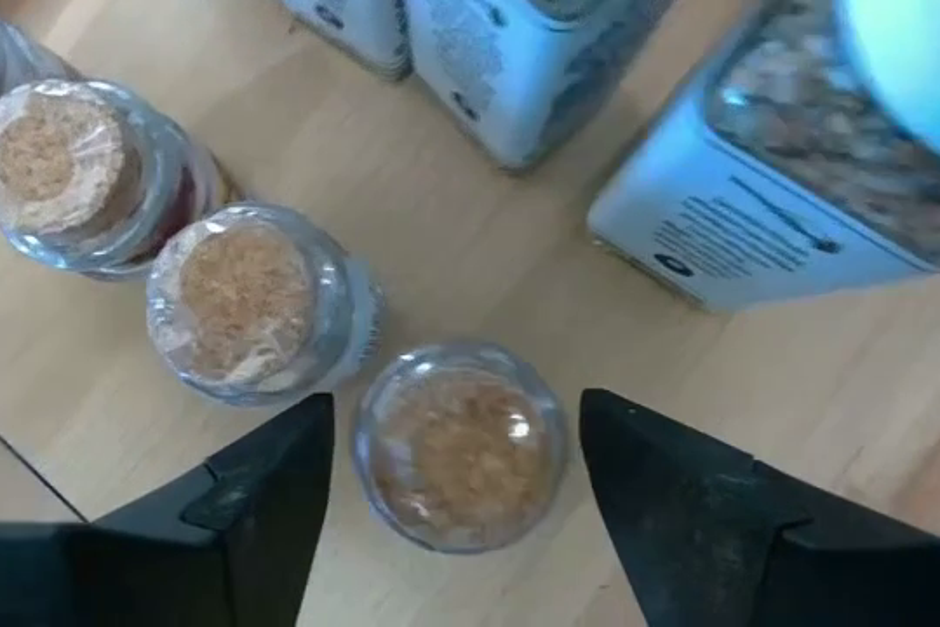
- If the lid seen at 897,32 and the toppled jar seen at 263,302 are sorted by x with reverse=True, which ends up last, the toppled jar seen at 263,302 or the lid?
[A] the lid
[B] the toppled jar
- [B]
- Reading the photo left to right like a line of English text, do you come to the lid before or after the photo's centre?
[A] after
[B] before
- [A]
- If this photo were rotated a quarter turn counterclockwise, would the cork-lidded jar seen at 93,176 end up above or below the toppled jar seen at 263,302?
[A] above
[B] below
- [B]
